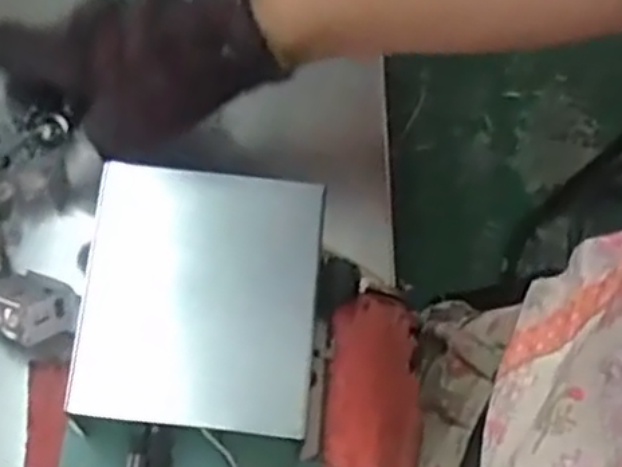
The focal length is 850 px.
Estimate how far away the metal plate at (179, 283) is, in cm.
38.9
